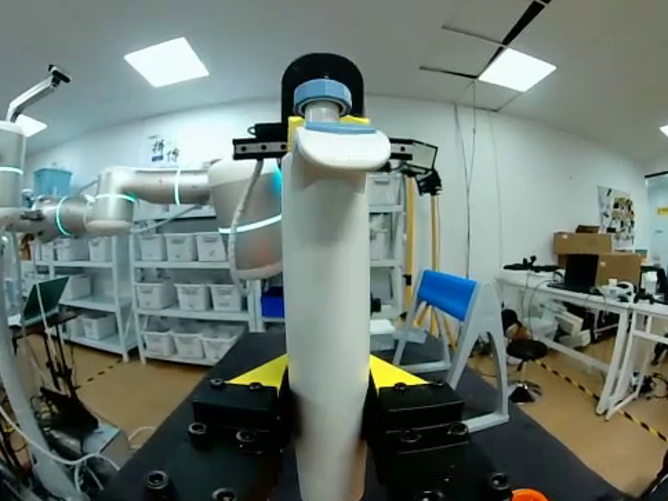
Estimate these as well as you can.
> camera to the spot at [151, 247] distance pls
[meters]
2.21
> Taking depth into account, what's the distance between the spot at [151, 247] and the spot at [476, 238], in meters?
3.15
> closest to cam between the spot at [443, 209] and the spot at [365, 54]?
spot at [365, 54]
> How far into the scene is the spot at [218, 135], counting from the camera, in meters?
2.70
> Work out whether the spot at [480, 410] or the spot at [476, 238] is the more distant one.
spot at [476, 238]
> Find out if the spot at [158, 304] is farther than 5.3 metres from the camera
nope
